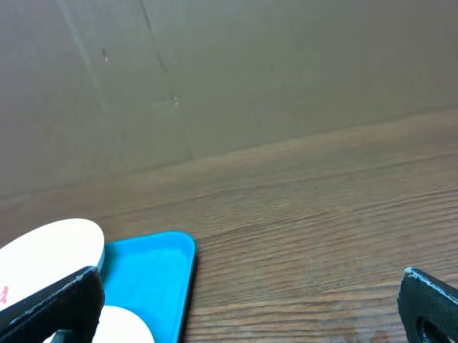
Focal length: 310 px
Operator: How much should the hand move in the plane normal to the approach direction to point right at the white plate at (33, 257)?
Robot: 0.295 meters left; 0.211 meters down
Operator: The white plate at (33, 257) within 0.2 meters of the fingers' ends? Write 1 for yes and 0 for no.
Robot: 0
